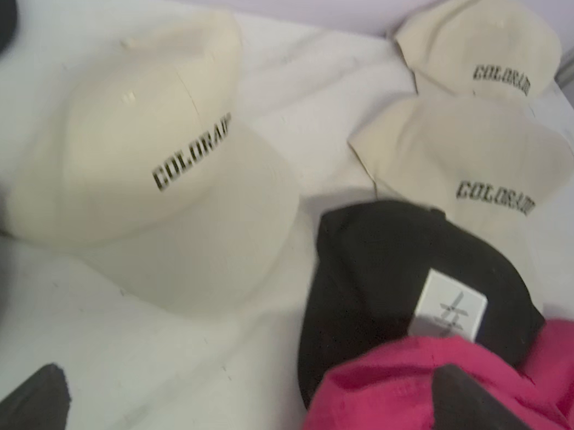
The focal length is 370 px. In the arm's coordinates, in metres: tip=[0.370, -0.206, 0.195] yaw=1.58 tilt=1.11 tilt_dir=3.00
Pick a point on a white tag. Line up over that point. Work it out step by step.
White tag: pixel (450, 308)
Where the gripper would land: (173, 427)
Gap right in the image ≈ 0.188 m
Gap up in the image ≈ 0.068 m
Image right, in the arm's axes = (cos(yaw), sin(yaw)) = (cos(1.58), sin(1.58)) = (-0.009, 1.000)
Image up, in the arm's axes = (-sin(yaw), cos(yaw)) = (-1.000, -0.009)
Move = gap right · image right + gap up · image up = 0.188 · (-0.009, 1.000) + 0.068 · (-1.000, -0.009) = (-0.070, 0.187) m
New position = tip + move = (0.370, -0.206) + (-0.070, 0.187) = (0.300, -0.019) m
Length of the move = √((-0.070)² + 0.187²) = 0.200 m
Already lined up (within 0.02 m)? 0.200 ≥ 0.02, so no
